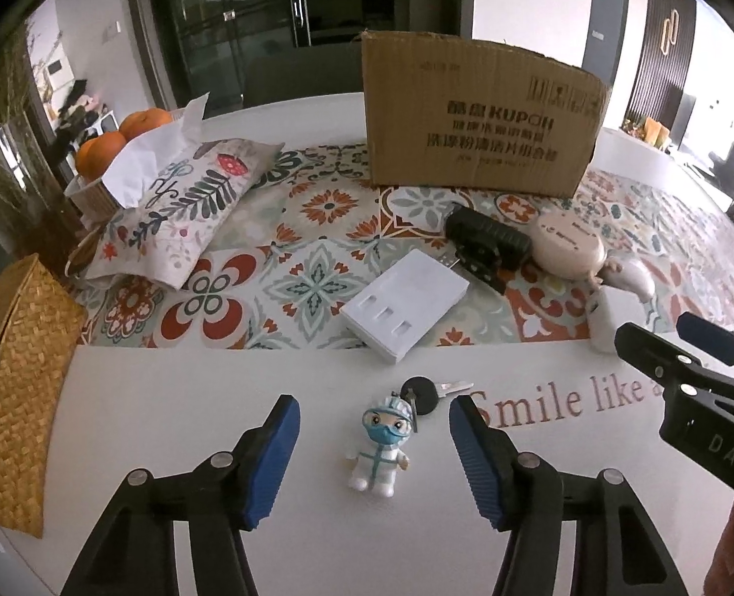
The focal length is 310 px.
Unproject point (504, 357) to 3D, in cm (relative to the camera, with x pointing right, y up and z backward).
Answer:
(8.7, -3.7, -18.0)

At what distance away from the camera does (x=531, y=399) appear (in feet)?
0.527

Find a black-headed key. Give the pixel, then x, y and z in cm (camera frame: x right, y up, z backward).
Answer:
(425,393), at (3.2, -5.3, -16.3)

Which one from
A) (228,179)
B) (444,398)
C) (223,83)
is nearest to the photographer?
(444,398)

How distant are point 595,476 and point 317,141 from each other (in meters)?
0.462

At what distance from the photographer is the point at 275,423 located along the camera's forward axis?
9.3 centimetres

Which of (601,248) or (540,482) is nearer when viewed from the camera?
(540,482)

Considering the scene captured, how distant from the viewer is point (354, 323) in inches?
7.18

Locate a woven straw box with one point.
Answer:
(14,393)

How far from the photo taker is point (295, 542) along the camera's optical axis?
0.121 metres

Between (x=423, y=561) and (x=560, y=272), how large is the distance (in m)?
0.210

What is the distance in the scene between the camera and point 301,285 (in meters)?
0.224

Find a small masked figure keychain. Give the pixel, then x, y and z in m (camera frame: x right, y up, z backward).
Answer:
(382, 445), at (0.007, -0.070, -0.133)

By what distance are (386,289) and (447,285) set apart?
4.0 centimetres

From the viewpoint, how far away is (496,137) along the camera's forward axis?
0.234m

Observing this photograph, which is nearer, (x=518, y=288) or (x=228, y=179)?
(x=518, y=288)

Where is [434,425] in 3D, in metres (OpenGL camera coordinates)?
(0.037, -0.070, -0.158)

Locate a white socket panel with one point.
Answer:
(405, 303)

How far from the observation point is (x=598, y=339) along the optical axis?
17.0cm

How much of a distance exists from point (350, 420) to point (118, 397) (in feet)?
0.611

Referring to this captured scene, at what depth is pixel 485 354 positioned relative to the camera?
18.1 centimetres

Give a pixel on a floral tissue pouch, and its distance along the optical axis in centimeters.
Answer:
(177, 208), 21.6 centimeters
